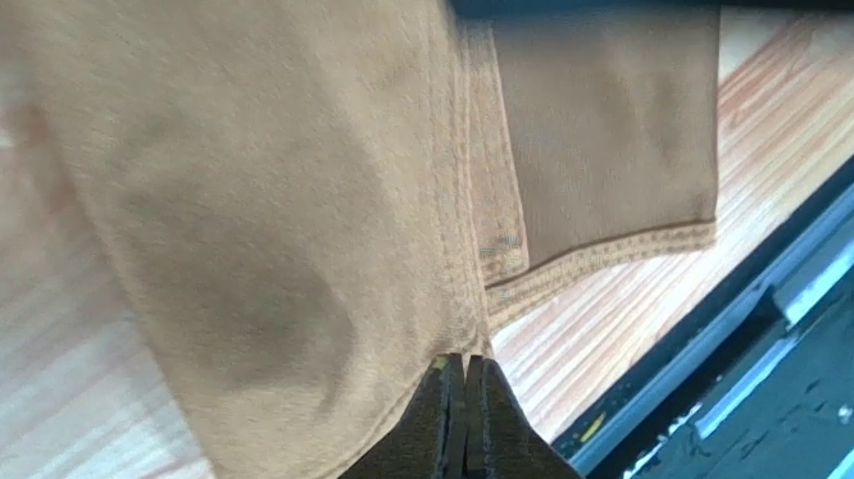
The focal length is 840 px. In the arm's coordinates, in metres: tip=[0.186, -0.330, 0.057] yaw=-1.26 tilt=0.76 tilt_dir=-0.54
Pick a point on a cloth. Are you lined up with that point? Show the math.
Cloth: at (363, 169)
Spot straight below the gripper: (351, 294)
Gap right in the picture ≈ 0.006 m
Gap up in the picture ≈ 0.026 m
Picture right, in the arm's axes = (cos(yaw), sin(yaw)) = (cos(-1.26), sin(-1.26)) = (0.306, -0.952)
Picture up, in the arm's axes = (-sin(yaw), cos(yaw)) = (0.952, 0.306)
Move = gap right × picture right + gap up × picture up = 0.006 × (0.306, -0.952) + 0.026 × (0.952, 0.306) = (0.027, 0.002) m
Target = tip + move = (0.186, -0.330) + (0.027, 0.002) = (0.213, -0.328) m
Distance to move = √(0.027² + 0.002²) = 0.027 m
Lined up (within 0.02 m)? 0.027 ≥ 0.02, so no
